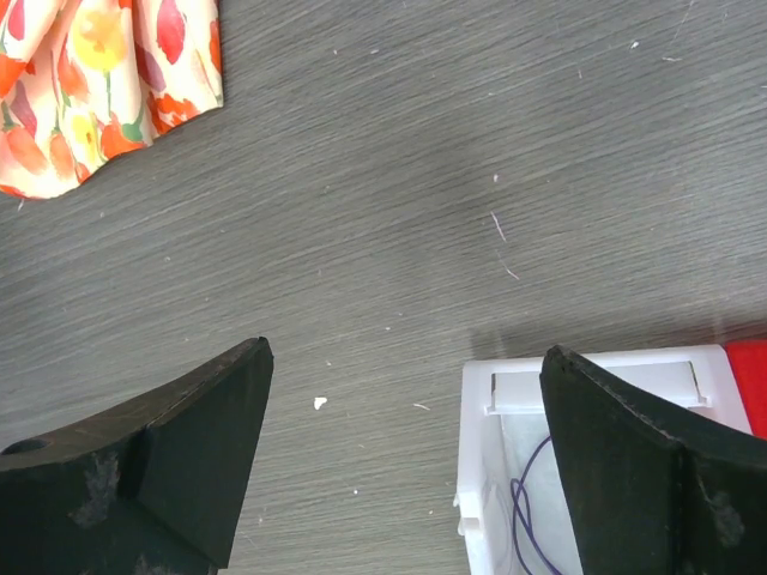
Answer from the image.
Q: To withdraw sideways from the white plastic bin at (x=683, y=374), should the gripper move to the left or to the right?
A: left
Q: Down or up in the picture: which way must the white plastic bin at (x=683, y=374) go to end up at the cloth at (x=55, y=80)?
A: up
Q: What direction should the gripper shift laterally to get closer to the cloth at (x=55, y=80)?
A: left
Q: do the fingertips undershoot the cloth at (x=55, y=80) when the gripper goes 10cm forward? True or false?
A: true
